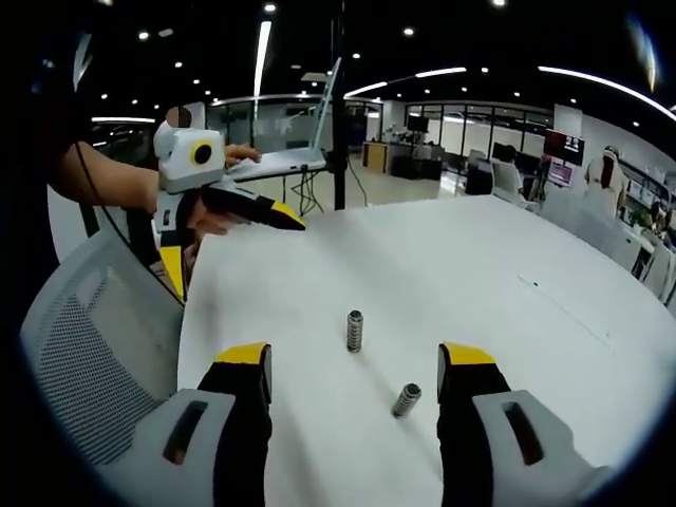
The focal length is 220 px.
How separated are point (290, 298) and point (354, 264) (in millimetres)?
133

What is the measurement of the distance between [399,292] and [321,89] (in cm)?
627.9

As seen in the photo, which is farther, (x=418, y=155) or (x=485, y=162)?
(x=418, y=155)

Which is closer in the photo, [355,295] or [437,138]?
[355,295]

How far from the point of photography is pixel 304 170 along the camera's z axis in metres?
0.460

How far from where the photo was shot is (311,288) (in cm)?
33.5

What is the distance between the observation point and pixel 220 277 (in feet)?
1.150

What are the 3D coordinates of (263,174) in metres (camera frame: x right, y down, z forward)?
(-0.187, -0.167, 0.461)

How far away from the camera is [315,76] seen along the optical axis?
14.264ft

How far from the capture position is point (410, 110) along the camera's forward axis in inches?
217.70

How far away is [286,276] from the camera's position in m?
0.361

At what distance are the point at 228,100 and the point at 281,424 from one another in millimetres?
6403

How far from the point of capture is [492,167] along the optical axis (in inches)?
81.70

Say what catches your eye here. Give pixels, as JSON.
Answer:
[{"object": "grey mesh chair", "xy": [96, 350]}, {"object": "laptop", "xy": [286, 158]}]

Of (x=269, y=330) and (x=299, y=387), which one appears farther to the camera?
(x=269, y=330)

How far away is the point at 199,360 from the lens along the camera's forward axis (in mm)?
200

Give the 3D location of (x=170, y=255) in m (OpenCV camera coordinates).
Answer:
(-0.148, 0.005, 0.146)

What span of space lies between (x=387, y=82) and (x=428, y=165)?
262.7cm
